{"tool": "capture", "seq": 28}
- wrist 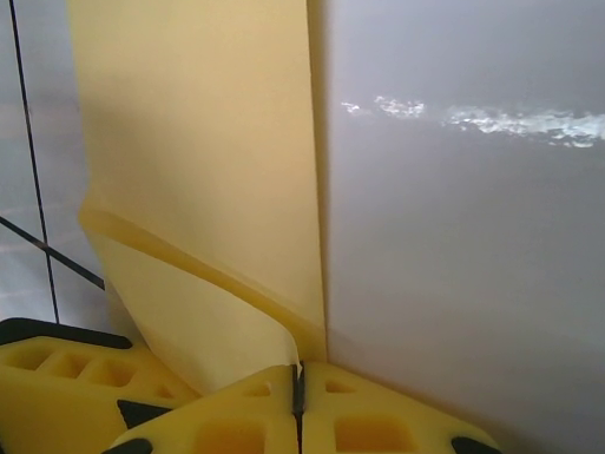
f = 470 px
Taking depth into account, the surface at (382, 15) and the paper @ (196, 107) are 5 centimeters apart.
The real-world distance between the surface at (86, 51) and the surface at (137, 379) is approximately 9 centimeters.
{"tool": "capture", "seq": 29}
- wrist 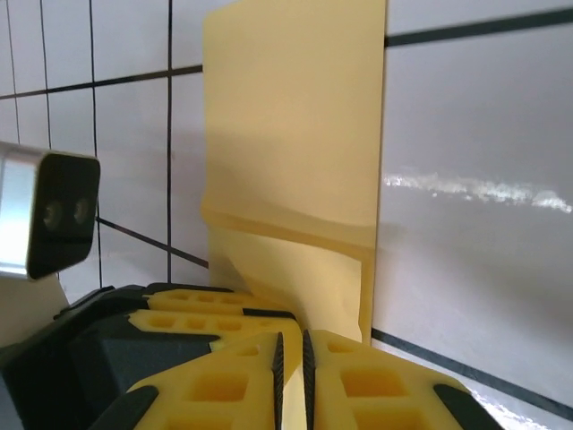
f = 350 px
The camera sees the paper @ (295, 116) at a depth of 14 centimeters.
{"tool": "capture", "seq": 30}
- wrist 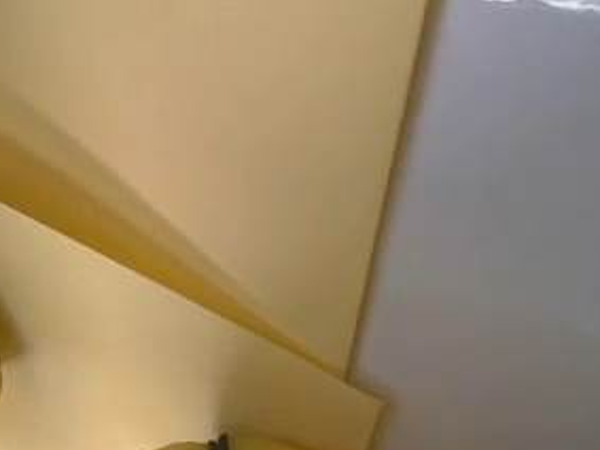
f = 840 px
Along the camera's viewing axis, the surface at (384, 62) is 8 centimeters out.
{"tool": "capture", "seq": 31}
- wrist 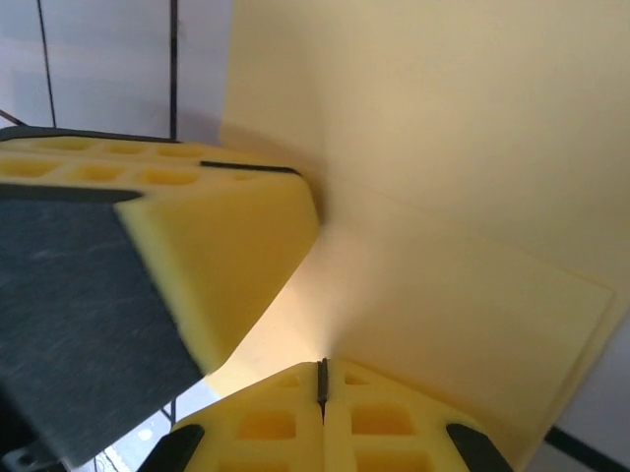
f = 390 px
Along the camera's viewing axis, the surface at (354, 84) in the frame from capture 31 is 8 centimeters out.
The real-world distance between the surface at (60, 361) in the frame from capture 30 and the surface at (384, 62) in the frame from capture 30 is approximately 7 centimeters.
